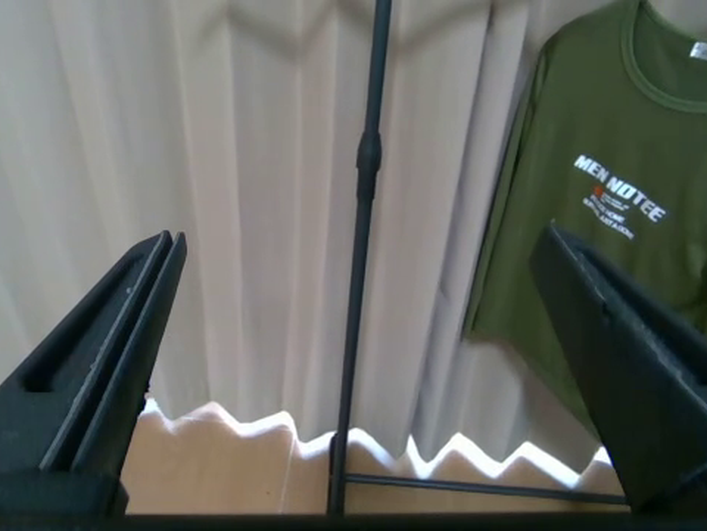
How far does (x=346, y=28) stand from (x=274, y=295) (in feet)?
1.79

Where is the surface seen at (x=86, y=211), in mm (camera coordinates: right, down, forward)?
(-535, -108, 931)

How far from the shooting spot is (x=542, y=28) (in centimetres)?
76.2

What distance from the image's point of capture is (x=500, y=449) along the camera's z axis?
1193 mm

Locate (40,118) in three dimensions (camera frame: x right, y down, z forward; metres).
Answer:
(-0.561, -0.263, 0.826)

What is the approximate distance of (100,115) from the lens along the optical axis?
81.6cm

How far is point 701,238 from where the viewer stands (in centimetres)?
61.4

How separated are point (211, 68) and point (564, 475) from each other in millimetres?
1194

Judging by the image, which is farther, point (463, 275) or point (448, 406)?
point (448, 406)

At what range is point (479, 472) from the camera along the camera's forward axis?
47.58 inches

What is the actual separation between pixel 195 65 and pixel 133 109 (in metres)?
0.14

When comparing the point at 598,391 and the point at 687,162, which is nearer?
the point at 598,391

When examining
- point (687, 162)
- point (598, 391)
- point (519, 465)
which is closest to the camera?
point (598, 391)

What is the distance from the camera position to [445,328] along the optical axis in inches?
39.15

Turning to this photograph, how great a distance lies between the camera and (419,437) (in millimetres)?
1189

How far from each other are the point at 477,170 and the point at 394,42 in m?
0.25

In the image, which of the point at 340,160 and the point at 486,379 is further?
the point at 486,379

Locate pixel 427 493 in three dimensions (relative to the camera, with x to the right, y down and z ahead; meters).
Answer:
(0.174, 0.541, 1.158)

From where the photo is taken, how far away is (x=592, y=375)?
14.2cm

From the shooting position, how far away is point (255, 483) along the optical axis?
1.15 meters

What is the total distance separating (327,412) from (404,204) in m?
0.58

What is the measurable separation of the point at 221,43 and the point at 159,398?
888 mm

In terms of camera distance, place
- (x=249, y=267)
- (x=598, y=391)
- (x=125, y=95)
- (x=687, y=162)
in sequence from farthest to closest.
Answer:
(x=249, y=267) → (x=125, y=95) → (x=687, y=162) → (x=598, y=391)
